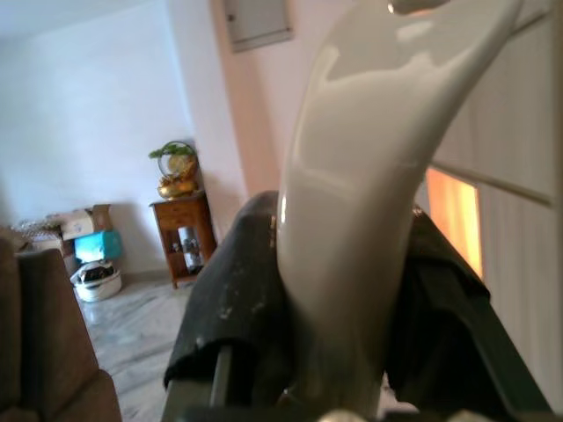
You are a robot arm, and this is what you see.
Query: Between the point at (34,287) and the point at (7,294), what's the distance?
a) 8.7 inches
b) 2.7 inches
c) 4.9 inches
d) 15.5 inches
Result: b
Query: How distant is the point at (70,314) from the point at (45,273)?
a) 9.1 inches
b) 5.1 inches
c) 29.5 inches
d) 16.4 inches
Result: b
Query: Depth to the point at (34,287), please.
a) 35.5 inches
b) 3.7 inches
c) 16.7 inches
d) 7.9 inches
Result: a
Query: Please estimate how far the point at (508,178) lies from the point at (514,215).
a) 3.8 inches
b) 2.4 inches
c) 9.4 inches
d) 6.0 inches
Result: a
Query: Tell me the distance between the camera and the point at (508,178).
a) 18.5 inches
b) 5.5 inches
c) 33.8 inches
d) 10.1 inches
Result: c
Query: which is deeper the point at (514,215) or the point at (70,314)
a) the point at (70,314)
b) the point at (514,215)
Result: a
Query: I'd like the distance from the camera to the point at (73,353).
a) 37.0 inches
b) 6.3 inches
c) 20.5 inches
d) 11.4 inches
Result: a
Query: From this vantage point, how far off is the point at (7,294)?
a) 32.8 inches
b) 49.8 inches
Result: a
